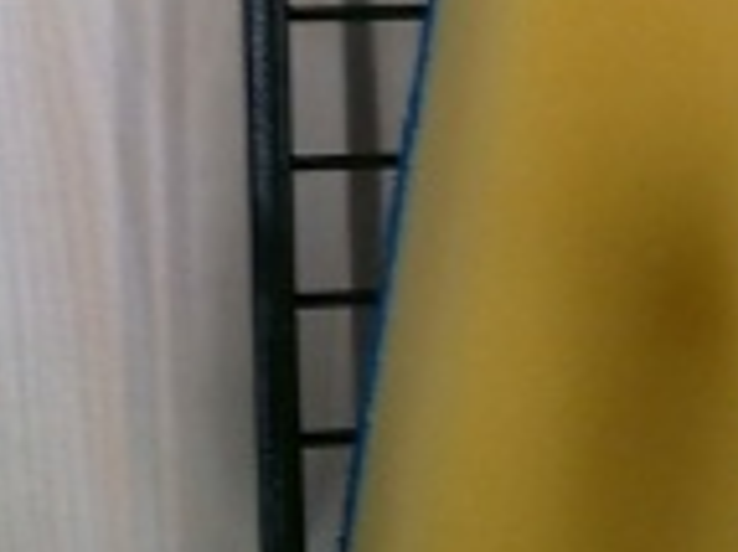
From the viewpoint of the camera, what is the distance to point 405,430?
11.5 centimetres

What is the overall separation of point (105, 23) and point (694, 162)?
0.093m

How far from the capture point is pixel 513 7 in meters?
0.106

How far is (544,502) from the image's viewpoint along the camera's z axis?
0.378ft

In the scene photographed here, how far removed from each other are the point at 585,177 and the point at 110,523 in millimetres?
104

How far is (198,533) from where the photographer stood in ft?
0.595

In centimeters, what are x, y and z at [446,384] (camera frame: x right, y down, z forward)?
(0.7, 1.0, 11.2)

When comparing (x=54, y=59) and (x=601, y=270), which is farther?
(x=54, y=59)

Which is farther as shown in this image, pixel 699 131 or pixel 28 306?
pixel 28 306

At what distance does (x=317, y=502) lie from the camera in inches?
7.25

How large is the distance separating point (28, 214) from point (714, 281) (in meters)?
0.102

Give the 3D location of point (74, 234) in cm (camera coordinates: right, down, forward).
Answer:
(-4.5, -0.6, 17.0)

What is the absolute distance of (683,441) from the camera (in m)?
0.115

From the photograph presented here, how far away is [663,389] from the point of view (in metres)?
0.115

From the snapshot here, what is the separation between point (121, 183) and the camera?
0.170 metres

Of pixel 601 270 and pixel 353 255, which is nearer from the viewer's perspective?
pixel 601 270

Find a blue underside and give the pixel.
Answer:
[415, 100]

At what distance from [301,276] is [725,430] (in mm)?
80
